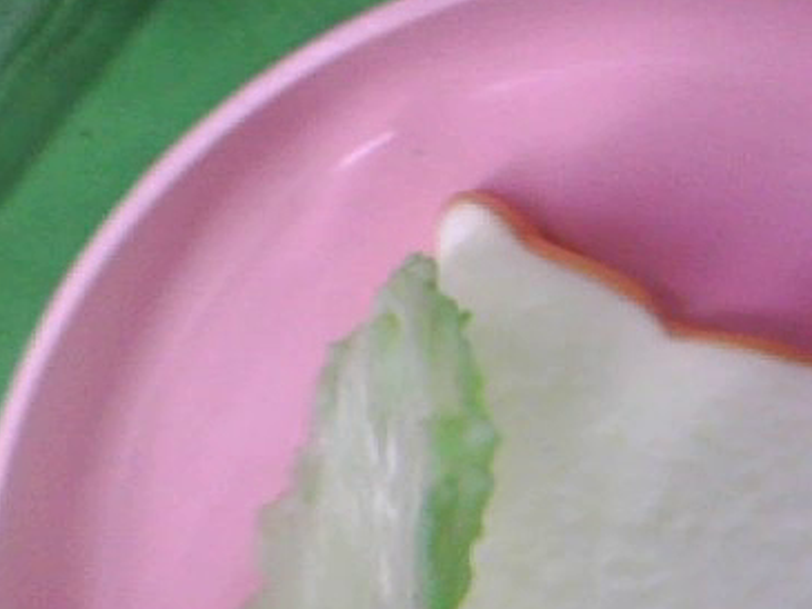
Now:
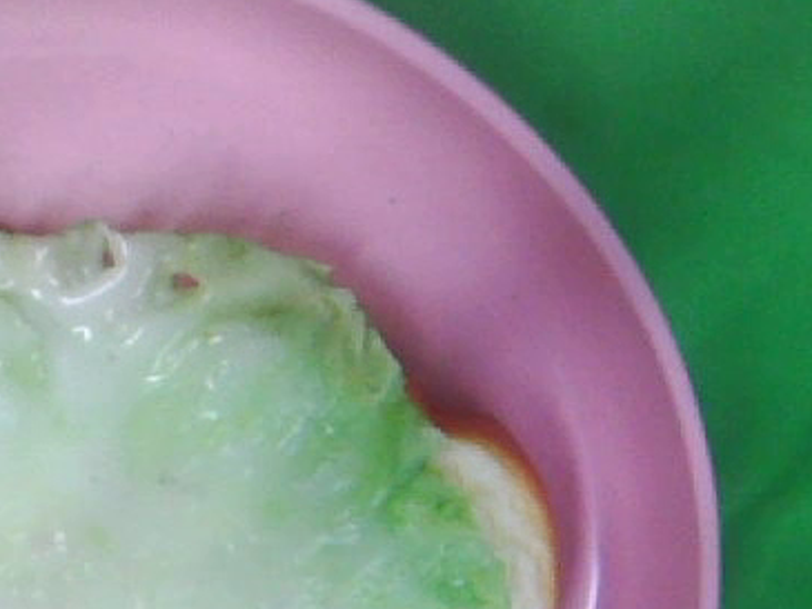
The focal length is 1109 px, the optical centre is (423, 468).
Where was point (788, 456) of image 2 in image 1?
out of view
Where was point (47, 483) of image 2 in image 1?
[619, 512]
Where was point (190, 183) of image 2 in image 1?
[781, 209]
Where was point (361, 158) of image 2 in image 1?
out of view
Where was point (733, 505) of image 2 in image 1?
out of view
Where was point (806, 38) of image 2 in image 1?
out of view
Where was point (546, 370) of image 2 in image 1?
out of view
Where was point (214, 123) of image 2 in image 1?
out of view
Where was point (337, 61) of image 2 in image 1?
out of view
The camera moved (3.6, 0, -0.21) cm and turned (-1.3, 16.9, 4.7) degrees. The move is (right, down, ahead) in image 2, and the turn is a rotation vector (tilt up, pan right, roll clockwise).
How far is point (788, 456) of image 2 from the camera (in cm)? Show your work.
Match in image 1: out of view, so can't triangulate
Depth by eye ≈ 21.9 cm
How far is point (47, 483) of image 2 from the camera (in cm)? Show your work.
Match in image 1: (619, 512)
Lens distortion: small
With the camera's turn undone = (619, 512) rotated by (1.3, -16.9, -4.7) degrees = (291, 484)
Parallax in x = 291 - 47 = 244 px
Pixels from centre = 291 - 423 = -132 px
Depth = (focal length × move right - pixels from centre × move ahead) / parallax = (1109 × 3.6 - (-132) × (-0.21)) / 244 = (3992.4 - 27.72) / 244 = 3964.68 / 244 = 16.2 cm
